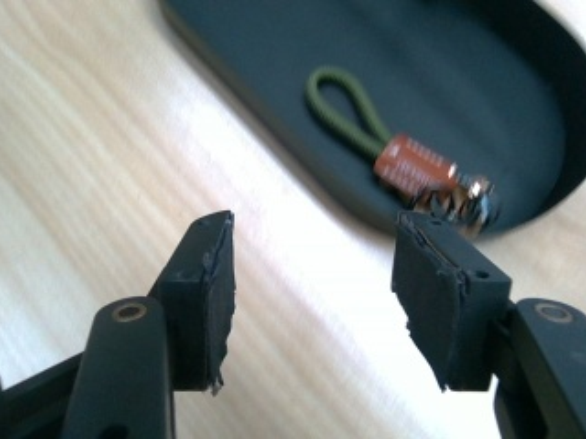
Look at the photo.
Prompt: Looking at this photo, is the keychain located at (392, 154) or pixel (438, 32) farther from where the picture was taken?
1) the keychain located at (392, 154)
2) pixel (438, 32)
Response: 2

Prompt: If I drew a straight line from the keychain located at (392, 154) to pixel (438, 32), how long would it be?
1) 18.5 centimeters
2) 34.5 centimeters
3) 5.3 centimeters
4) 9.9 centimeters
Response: 4

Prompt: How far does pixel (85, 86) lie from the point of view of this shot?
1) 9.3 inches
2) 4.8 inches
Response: 1

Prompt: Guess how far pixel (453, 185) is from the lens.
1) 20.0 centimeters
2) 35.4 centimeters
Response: 1

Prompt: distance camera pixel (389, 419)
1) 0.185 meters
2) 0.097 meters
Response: 1

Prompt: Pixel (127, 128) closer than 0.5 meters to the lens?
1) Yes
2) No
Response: 1

